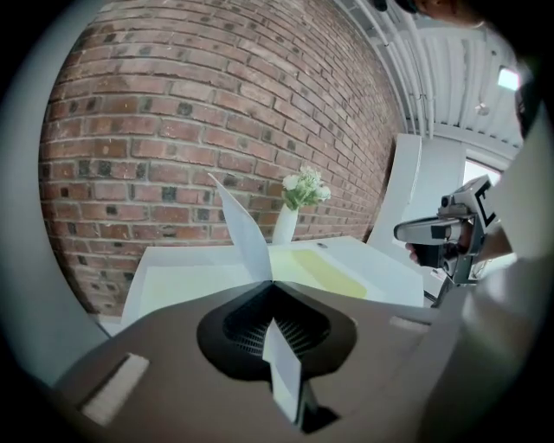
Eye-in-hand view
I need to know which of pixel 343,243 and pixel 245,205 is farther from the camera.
pixel 343,243

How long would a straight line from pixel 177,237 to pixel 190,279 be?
approximately 6.2 inches

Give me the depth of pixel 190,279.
approximately 10.6 inches

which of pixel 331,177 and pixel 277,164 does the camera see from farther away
pixel 331,177

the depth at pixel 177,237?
approximately 13.8 inches

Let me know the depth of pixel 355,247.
approximately 30.7 inches

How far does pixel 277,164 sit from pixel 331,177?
approximately 13.8 inches

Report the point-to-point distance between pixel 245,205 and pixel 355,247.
approximately 29.8 inches

